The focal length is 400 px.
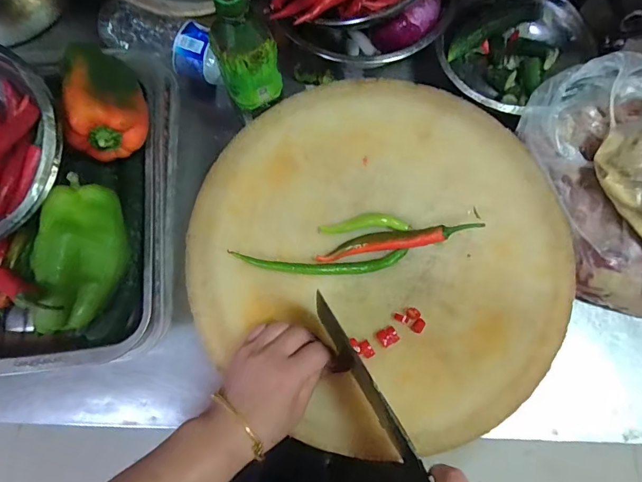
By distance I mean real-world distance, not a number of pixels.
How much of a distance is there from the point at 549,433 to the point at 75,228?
549 mm

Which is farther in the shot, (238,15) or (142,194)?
(142,194)

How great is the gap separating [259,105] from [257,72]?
5.5 centimetres

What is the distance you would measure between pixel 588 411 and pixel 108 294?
543mm

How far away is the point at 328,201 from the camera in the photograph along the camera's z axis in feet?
1.494

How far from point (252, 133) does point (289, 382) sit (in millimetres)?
278

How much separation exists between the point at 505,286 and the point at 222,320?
0.300 m

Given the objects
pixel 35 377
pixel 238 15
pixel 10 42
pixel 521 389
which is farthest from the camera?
pixel 10 42

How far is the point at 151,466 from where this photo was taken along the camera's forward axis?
1.035ft

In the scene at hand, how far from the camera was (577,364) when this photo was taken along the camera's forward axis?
485 mm

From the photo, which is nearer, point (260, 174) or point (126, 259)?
point (126, 259)

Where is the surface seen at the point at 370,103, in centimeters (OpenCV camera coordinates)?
(5.9, -16.4, 48.0)

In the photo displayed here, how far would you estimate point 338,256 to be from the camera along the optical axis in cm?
43.6

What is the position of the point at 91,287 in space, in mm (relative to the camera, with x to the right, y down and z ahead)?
(-212, 43, 370)

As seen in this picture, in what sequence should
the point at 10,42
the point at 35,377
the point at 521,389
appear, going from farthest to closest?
1. the point at 10,42
2. the point at 35,377
3. the point at 521,389

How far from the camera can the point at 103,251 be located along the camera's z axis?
376mm

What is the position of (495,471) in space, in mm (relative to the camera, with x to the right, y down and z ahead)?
(559, 736, 1284)

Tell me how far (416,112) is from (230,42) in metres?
0.224

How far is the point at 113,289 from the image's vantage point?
1.279 feet

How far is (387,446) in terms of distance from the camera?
1.263 feet

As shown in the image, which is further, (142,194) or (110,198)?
(142,194)

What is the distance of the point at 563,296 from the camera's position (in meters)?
0.421

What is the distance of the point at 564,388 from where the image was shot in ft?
1.572
